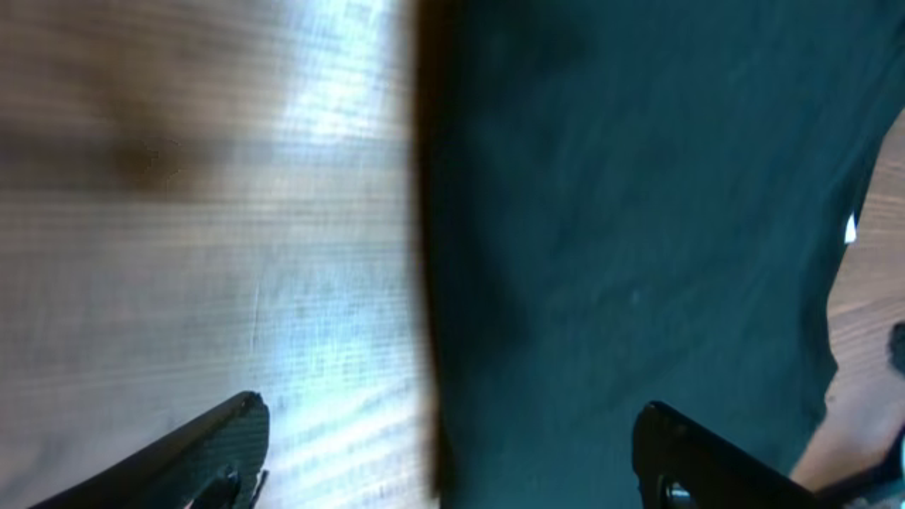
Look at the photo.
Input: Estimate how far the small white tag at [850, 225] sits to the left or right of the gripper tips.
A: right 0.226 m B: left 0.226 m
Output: A: right 0.226 m
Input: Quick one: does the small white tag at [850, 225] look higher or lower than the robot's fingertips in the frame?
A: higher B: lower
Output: A: higher
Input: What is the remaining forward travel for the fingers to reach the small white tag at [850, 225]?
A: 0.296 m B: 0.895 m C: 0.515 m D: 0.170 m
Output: D: 0.170 m
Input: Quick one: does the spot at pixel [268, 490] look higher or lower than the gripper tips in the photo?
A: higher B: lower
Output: B: lower
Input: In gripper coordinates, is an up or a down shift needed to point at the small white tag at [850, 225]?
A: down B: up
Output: A: down
